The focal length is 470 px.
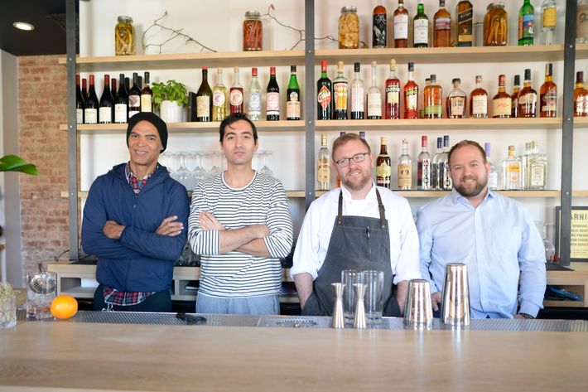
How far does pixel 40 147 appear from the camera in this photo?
15.7ft

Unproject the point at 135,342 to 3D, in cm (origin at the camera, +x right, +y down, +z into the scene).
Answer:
(-36, 34, 107)

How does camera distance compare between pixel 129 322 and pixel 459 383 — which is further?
pixel 129 322

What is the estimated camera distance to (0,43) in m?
4.25

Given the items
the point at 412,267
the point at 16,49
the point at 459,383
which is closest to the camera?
the point at 459,383

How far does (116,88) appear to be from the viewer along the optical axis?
109 inches

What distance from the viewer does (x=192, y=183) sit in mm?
2639

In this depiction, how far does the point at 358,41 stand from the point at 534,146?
1.10 meters

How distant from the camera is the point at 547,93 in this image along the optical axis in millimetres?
2422

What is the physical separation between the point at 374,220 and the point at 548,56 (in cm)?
145

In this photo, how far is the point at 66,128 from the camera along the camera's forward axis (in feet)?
8.43

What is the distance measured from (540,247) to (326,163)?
3.64 ft

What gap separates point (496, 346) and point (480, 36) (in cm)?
206

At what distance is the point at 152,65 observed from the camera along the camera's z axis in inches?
104

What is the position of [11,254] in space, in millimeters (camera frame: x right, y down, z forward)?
(-2802, 583, 4625)

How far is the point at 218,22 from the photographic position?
108 inches

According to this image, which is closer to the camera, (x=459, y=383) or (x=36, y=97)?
(x=459, y=383)

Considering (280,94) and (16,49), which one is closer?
(280,94)

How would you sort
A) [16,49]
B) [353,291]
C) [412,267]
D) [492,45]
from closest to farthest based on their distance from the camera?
[353,291]
[412,267]
[492,45]
[16,49]

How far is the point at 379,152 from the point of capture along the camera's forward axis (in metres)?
2.65

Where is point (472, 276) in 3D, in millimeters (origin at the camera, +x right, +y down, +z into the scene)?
(728, 328, 1903)

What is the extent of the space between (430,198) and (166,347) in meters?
1.98

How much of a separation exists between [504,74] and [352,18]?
904 mm
